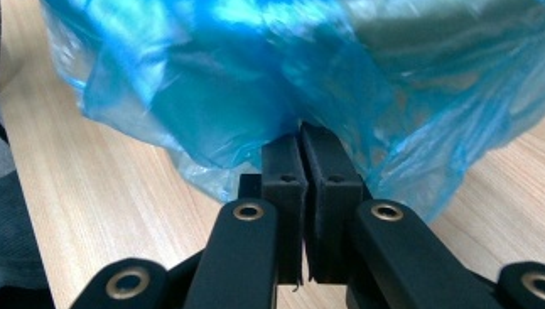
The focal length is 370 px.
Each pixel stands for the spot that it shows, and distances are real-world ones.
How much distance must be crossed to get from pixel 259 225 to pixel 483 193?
225 mm

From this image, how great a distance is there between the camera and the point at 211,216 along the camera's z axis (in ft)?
0.872

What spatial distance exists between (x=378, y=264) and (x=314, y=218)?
20mm

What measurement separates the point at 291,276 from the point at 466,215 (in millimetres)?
199

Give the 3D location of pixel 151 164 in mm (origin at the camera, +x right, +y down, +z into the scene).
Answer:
(-99, 8, 295)

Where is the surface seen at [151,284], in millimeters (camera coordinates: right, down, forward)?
(-19, 21, 58)

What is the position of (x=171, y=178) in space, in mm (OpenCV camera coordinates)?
(-80, 18, 285)

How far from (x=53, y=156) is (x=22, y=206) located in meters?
0.058

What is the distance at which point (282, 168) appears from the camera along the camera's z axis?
85 millimetres

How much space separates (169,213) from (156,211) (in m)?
0.011

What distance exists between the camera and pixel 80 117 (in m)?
0.331

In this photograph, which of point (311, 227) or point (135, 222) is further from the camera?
point (135, 222)

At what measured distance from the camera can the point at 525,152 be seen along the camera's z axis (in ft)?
0.829

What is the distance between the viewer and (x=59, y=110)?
0.338 metres

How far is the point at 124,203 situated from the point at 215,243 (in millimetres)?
243

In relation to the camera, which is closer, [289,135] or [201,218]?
[289,135]

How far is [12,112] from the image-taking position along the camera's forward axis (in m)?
0.347

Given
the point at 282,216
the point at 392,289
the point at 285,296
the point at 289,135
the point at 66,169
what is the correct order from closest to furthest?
the point at 392,289, the point at 282,216, the point at 289,135, the point at 285,296, the point at 66,169

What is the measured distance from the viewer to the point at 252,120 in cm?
10.0

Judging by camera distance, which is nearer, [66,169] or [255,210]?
[255,210]

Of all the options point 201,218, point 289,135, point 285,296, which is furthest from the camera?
point 201,218

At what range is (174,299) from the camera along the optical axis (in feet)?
0.205

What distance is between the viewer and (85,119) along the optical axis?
1.078 ft
